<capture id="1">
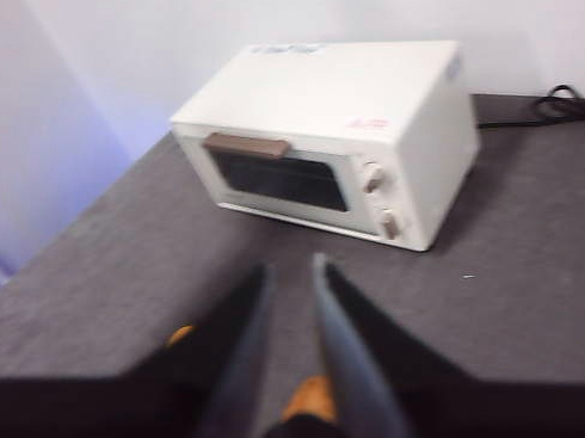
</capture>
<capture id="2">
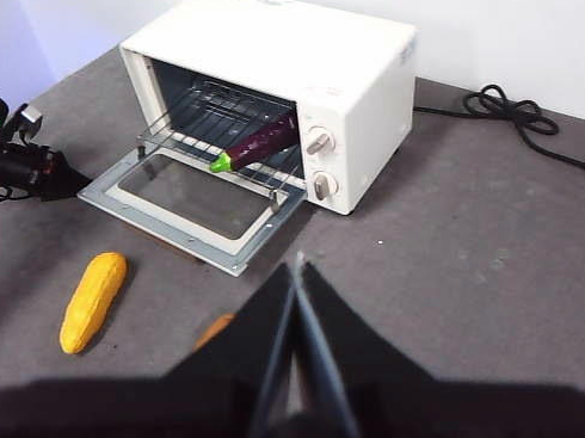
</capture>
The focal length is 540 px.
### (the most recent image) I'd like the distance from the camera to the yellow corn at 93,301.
64.6 centimeters

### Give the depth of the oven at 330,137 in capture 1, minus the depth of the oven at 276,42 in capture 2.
-10.5 centimeters

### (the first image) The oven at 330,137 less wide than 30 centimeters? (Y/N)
Y

